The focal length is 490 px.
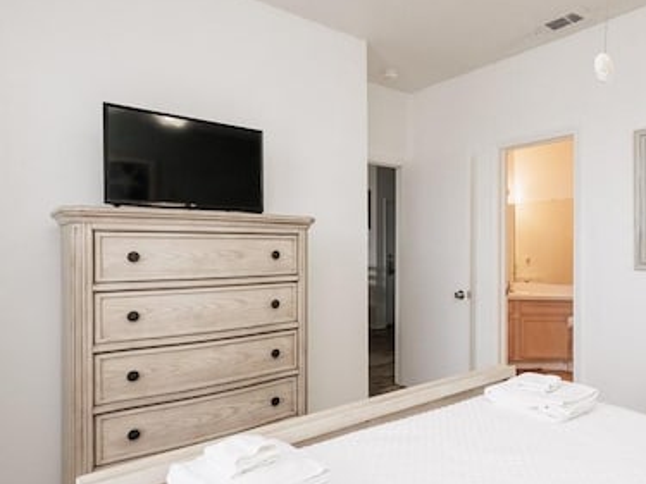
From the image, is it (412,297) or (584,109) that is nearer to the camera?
(584,109)

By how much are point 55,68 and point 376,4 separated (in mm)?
1681

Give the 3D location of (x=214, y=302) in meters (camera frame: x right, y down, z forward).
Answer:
(-0.45, 0.26, 2.17)

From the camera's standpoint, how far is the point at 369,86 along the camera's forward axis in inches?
164

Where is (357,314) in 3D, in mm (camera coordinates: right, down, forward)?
(251, 491, 3276)

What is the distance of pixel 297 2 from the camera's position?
2891 mm

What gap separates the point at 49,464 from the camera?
2.30 metres

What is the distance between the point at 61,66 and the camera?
237cm

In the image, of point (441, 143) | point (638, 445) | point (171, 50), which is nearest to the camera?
point (638, 445)

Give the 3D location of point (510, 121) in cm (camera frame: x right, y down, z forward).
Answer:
(142, -90, 349)

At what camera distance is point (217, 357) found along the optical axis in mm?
2167

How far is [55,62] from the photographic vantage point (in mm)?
2360

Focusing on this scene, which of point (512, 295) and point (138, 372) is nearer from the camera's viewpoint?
point (138, 372)

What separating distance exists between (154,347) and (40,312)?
2.03ft

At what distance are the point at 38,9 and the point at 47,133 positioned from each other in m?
0.54

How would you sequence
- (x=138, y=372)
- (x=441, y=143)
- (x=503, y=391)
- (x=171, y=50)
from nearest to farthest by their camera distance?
(x=503, y=391) → (x=138, y=372) → (x=171, y=50) → (x=441, y=143)

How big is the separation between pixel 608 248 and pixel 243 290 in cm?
222

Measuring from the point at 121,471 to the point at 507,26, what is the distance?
310cm

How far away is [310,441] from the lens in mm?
1519

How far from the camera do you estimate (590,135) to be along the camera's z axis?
2940mm

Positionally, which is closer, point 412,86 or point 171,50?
point 171,50

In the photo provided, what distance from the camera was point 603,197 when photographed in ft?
9.40

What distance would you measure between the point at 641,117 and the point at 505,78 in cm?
112
